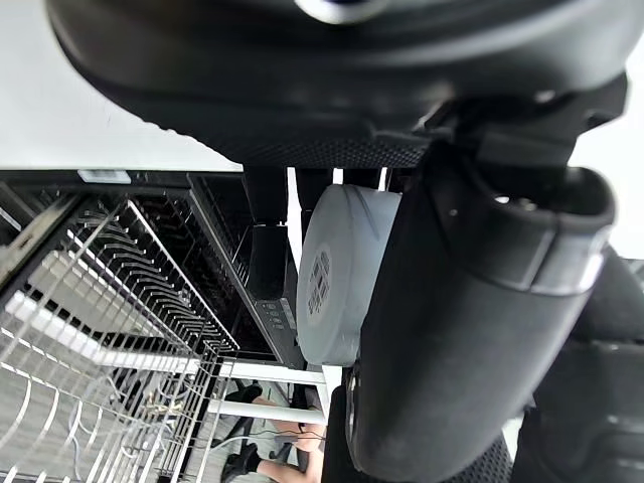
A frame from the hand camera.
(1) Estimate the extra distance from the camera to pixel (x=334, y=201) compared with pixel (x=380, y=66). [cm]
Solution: approx. 5.6 centimetres
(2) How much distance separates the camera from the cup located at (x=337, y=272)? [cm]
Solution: approx. 8.9 centimetres
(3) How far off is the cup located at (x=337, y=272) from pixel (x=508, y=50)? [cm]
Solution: approx. 6.3 centimetres
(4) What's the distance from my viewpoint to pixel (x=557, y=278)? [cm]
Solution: approx. 4.4 centimetres
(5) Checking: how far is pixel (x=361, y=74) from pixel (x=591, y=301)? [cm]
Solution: approx. 6.5 centimetres
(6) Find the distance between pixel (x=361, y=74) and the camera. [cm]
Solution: approx. 4.4 centimetres
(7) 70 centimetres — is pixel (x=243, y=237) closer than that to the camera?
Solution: yes
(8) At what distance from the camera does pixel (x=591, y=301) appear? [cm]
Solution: approx. 6.4 centimetres
